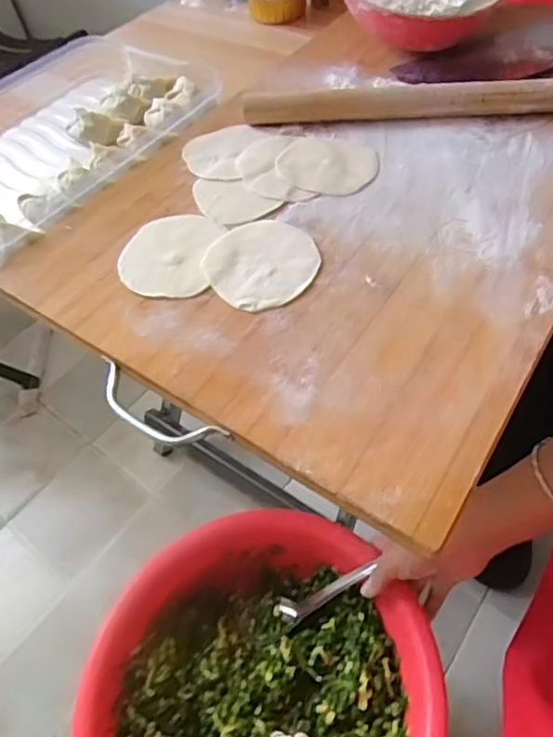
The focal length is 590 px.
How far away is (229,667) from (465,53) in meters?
0.606

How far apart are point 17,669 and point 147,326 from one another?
0.672 meters

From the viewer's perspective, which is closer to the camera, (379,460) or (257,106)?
(379,460)

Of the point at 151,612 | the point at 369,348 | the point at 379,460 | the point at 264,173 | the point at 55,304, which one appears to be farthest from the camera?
the point at 151,612

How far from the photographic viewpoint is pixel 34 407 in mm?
1087

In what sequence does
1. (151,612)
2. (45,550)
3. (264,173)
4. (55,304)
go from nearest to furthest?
(55,304) < (264,173) < (151,612) < (45,550)

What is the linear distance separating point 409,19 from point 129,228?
0.315 meters

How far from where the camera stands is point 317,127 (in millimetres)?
497

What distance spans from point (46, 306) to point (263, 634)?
36.4 centimetres

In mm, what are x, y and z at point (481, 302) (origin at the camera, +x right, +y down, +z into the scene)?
(133, -44, 373)

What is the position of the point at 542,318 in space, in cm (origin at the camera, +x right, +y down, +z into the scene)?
(16.6, -3.2, 35.6)

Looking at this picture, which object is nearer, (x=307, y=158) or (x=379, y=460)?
(x=379, y=460)

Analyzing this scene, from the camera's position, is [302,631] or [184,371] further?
[302,631]

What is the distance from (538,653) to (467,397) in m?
0.256

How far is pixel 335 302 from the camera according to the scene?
383 mm

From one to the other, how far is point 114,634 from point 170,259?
0.325m

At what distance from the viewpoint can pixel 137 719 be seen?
0.529 metres

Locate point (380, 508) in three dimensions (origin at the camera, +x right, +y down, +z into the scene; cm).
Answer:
(5.2, 6.7, 30.1)

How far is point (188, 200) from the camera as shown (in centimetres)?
46.4

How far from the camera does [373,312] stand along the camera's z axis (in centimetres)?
37.6

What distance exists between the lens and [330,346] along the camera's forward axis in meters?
0.363

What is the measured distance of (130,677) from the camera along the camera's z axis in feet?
1.783

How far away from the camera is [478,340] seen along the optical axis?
0.354m
